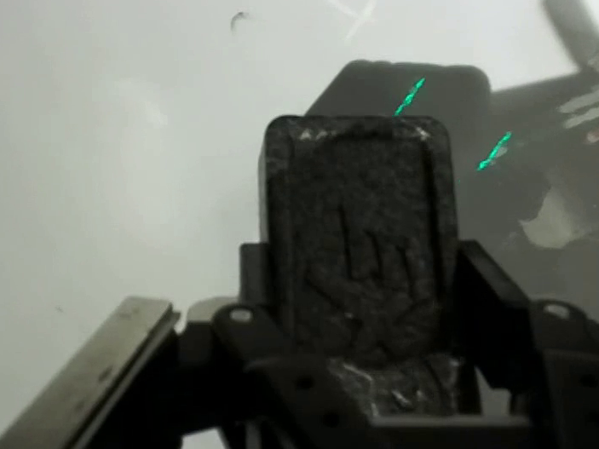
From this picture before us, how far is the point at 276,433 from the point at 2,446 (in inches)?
1.54

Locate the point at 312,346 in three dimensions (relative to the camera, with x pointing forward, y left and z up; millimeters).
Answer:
(148, -3, -29)

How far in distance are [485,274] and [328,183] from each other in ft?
0.143

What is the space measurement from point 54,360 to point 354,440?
0.540 feet

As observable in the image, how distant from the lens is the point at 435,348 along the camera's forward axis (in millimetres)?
152

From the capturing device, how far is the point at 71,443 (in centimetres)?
8.5

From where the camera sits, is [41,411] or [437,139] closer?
[41,411]

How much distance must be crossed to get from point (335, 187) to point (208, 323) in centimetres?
5.4

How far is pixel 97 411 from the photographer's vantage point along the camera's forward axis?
0.092m

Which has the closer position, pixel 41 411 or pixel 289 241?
pixel 41 411

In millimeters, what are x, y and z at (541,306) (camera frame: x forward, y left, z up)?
(133, -49, -17)

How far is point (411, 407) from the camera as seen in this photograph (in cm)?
14.7

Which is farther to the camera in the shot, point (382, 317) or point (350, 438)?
point (382, 317)

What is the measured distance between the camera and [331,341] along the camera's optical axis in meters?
0.149

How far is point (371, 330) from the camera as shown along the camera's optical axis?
0.496 ft

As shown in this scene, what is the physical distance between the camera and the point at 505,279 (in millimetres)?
147

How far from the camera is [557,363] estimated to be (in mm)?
104

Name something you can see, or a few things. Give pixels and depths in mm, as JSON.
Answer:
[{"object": "eraser", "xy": [360, 199], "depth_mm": 161}]
